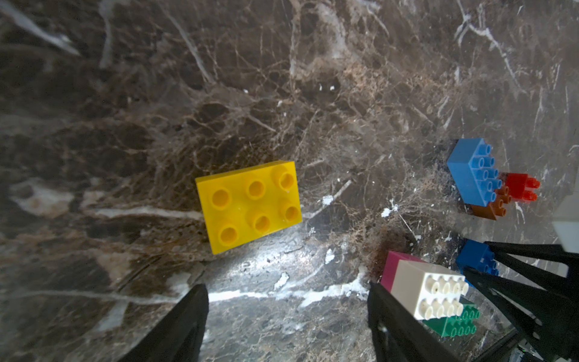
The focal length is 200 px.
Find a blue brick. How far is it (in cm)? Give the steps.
Pixel: (471, 162)
Opposite edges: (464, 138), (484, 206)
Apparent size = √((484 - 464)² + (206 - 138)²) = 71 px
Physical size ≈ 7.0 cm
Distance from the camera = focal length × physical size / apparent size = 200 × 7.0 / 71 = 19.7 cm
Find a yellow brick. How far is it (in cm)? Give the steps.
Pixel: (250, 199)
Opposite edges: (204, 216), (298, 194)
Apparent size = √((298 - 204)² + (216 - 194)²) = 97 px
Physical size ≈ 4.7 cm
Distance from the camera = focal length × physical size / apparent size = 200 × 4.7 / 97 = 9.7 cm
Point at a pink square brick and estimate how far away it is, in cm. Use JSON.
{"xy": [395, 257], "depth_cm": 16.4}
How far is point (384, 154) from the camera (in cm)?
16.2
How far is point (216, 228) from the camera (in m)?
0.090
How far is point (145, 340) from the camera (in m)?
0.063
